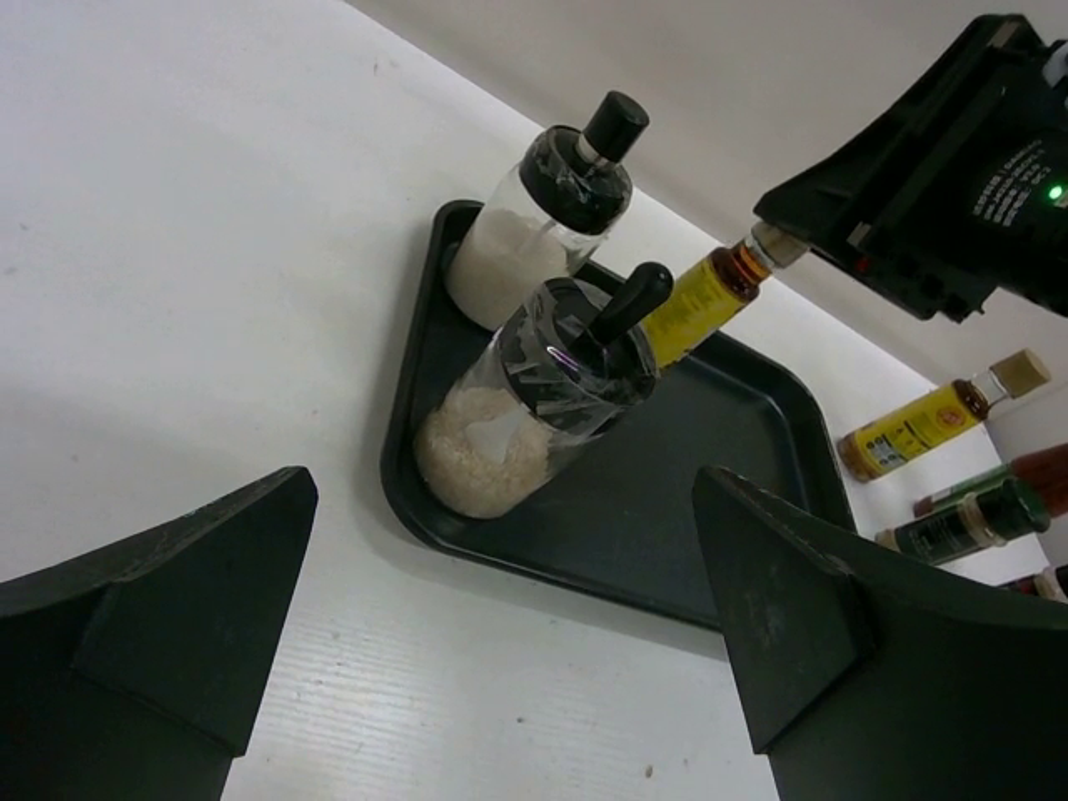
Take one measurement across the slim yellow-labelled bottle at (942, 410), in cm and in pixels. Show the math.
Actual size ≈ 3.8 cm
Endpoints: (932, 391), (955, 436)
Apparent size = √((955 - 932)² + (436 - 391)²) = 51 px
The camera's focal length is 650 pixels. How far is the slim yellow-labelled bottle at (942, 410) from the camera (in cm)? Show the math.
Distance = focal length × actual size / apparent size = 650 × 3.8 / 51 = 48.4 cm
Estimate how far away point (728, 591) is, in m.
0.126
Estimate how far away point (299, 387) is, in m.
0.303
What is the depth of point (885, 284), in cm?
27.2
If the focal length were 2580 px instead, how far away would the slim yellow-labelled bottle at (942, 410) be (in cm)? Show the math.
Distance = focal length × actual size / apparent size = 2580 × 3.8 / 51 = 192.2 cm
